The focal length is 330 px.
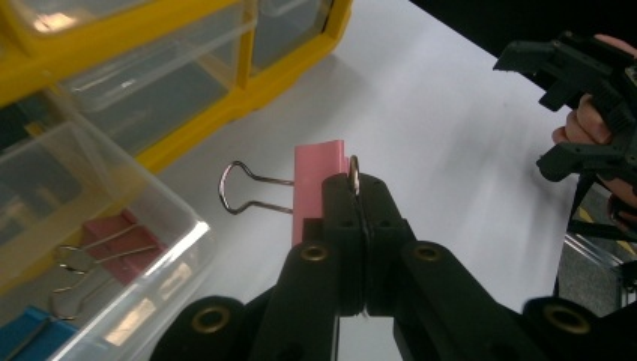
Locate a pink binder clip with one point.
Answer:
(319, 184)

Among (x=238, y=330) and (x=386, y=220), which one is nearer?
(x=238, y=330)

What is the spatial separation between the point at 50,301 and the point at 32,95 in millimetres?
115

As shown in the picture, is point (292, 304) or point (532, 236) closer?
point (292, 304)

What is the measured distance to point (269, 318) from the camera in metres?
0.054

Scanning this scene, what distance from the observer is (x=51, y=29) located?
122 mm

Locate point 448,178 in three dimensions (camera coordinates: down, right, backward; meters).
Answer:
(-0.002, 0.123, -0.310)

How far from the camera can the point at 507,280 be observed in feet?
0.890

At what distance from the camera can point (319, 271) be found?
6.5 centimetres

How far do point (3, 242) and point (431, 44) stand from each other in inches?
17.48

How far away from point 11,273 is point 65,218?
33mm

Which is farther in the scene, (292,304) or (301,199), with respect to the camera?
(301,199)

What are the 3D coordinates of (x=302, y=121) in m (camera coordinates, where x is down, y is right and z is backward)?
(-0.054, -0.015, -0.295)

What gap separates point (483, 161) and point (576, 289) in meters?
1.277

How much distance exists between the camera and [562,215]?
0.327 metres

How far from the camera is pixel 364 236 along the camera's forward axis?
8.1 centimetres

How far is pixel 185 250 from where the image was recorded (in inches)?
4.90

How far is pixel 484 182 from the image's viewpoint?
0.320 m
